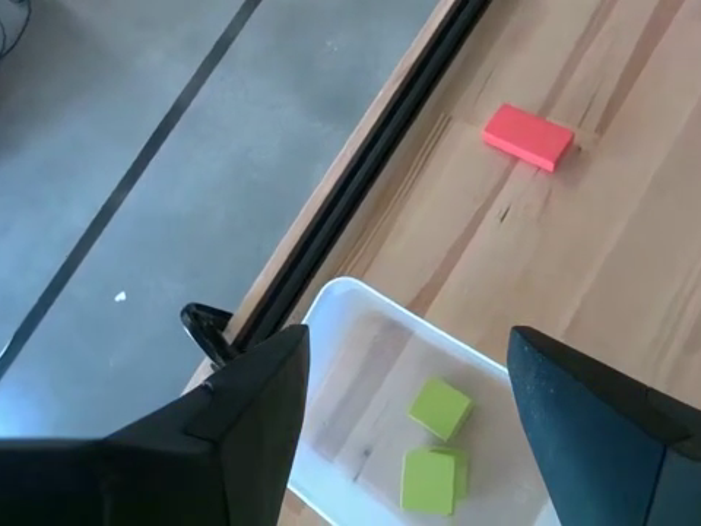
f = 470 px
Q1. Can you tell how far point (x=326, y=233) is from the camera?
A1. Along the camera's viewing axis, point (x=326, y=233) is 38.4 centimeters out.

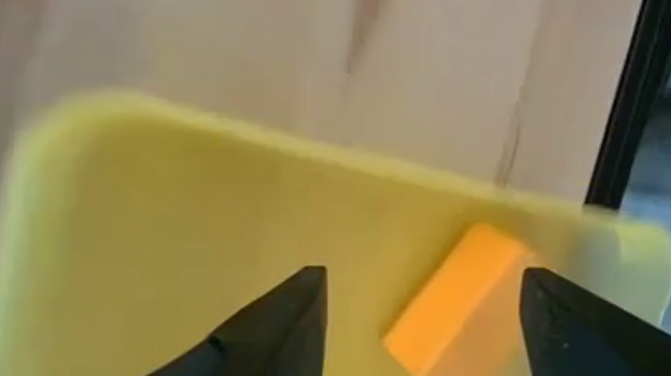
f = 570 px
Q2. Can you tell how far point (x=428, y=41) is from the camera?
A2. Along the camera's viewing axis, point (x=428, y=41) is 20.2 centimeters out.

